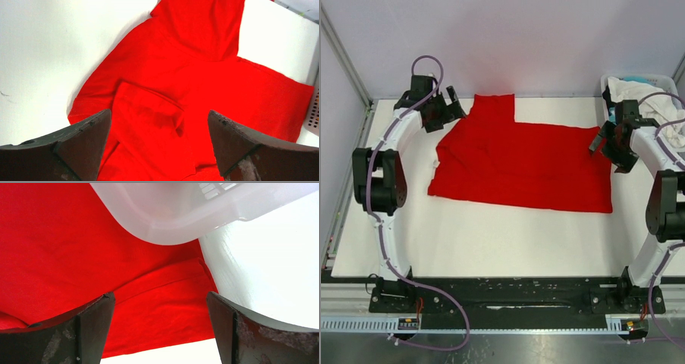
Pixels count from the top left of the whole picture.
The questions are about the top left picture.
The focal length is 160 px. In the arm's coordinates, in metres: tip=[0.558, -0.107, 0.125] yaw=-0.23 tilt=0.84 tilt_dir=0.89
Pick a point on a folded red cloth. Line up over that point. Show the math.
Folded red cloth: at (177, 86)
Spot straight below the gripper: (128, 95)
Offset right in the image ≈ 0.084 m
Offset up in the image ≈ 0.010 m
Image right, in the arm's axes = (cos(yaw), sin(yaw)) = (cos(-0.23), sin(-0.23)) = (0.974, -0.228)
Image up, in the arm's axes = (-sin(yaw), cos(yaw)) = (0.228, 0.974)
Move = offset right × image right + offset up × image up = 0.084 × (0.974, -0.228) + 0.010 × (0.228, 0.974) = (0.084, -0.009) m
Goal = tip + move = (0.558, -0.107) + (0.084, -0.009) = (0.642, -0.116) m
Distance to move = √(0.084² + (-0.009)²) = 0.084 m
Already lined up (within 0.02 m)? 0.084 ≥ 0.02, so no
